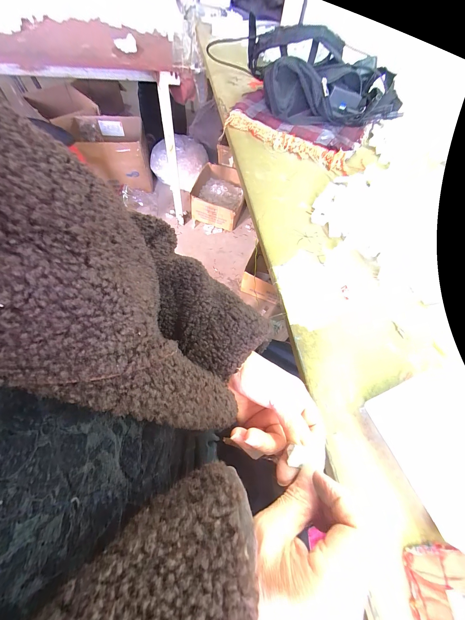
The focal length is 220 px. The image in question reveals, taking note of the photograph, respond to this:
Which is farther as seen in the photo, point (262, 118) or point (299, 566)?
point (262, 118)

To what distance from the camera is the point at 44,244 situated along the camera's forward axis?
0.308 feet

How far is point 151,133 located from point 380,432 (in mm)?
1920

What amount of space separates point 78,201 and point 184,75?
96.9cm

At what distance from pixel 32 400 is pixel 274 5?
1180 mm

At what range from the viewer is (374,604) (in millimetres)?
189

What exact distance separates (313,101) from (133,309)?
60.1 cm

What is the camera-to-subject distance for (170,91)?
2.673 feet

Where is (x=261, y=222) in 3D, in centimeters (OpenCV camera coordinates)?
(4.9, -14.6, 37.1)

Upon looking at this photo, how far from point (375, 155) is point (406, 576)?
26.17 inches

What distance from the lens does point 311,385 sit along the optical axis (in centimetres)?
26.4

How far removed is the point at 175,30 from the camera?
829 millimetres

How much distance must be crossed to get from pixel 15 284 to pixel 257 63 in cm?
72.5

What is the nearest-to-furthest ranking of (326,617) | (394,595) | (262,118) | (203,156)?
(326,617), (394,595), (262,118), (203,156)

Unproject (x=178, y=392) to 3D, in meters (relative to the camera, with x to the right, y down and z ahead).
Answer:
(-0.035, 0.053, 0.142)

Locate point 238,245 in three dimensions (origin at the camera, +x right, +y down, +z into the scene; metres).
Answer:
(0.033, -0.385, 1.316)

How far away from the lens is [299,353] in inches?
11.04

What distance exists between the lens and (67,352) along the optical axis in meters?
0.101

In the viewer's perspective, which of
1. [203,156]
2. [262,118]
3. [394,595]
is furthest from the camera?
[203,156]

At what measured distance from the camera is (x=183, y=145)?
1.289 meters

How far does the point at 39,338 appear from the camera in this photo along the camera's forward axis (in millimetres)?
92

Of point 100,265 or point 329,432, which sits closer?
point 100,265
